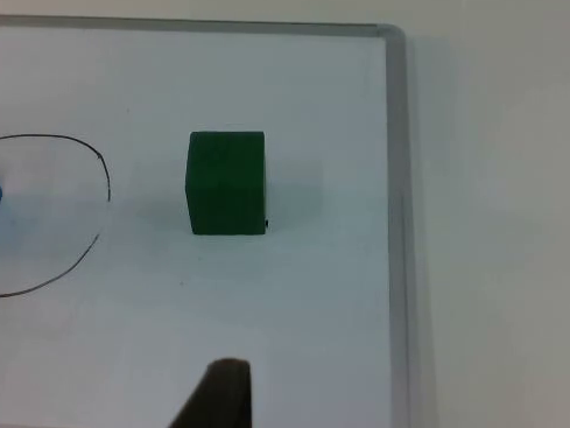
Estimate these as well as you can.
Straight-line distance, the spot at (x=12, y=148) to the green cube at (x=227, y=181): 19.6 centimeters.
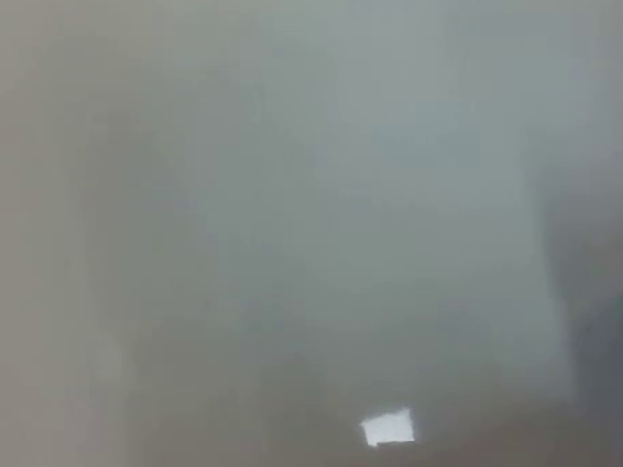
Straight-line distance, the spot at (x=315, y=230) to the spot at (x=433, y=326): 2.4 centimeters.
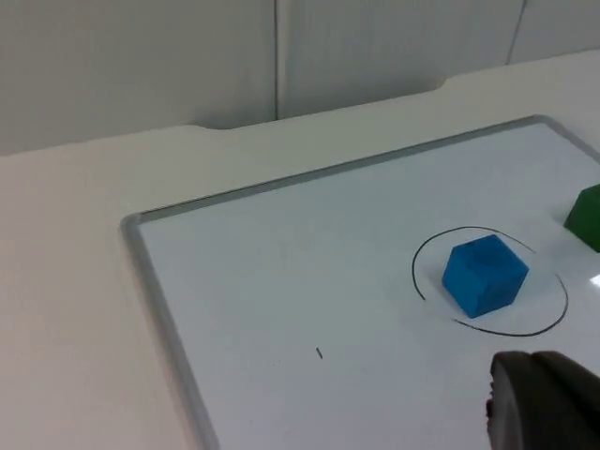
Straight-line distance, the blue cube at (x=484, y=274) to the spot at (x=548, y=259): 12.9 centimeters.
